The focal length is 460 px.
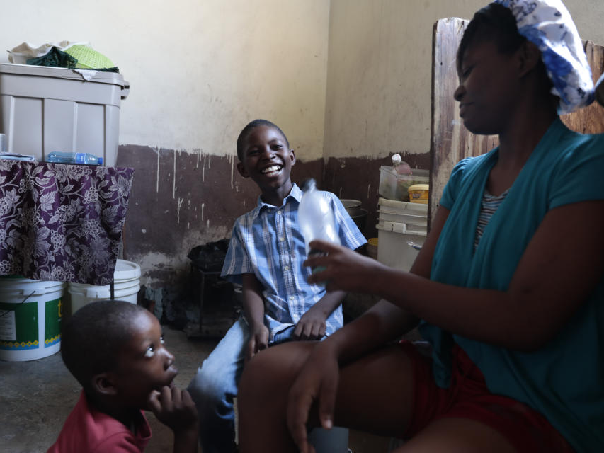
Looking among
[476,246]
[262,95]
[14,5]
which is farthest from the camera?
[262,95]

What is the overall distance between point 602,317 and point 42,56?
108 inches

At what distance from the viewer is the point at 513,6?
825mm

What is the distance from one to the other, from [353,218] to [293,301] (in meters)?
1.55

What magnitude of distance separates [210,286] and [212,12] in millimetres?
2084

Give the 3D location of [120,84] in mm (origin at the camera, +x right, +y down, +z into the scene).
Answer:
(-1011, -791, 2533)

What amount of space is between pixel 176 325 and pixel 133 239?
718 mm

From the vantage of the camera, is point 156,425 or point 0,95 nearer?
point 156,425

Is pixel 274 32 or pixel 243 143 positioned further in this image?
pixel 274 32

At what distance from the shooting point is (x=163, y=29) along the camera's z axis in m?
3.31

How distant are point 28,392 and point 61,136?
4.28ft

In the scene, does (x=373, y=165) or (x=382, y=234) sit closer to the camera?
(x=382, y=234)

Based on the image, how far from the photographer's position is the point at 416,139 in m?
2.88

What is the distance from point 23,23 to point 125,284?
1.80 metres

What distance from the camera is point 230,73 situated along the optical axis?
11.8ft

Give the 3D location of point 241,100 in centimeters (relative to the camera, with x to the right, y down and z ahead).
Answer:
(-48, -101, 365)

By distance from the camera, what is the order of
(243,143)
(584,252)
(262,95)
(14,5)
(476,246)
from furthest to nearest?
(262,95) > (14,5) > (243,143) > (476,246) > (584,252)

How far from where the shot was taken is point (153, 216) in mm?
3400

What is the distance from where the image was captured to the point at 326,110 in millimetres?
3997

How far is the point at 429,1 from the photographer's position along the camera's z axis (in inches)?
110

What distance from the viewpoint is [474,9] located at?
2439 millimetres

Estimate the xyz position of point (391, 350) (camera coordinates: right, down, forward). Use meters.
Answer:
(0.19, 0.26, 0.96)

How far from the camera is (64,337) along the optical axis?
1.07 metres
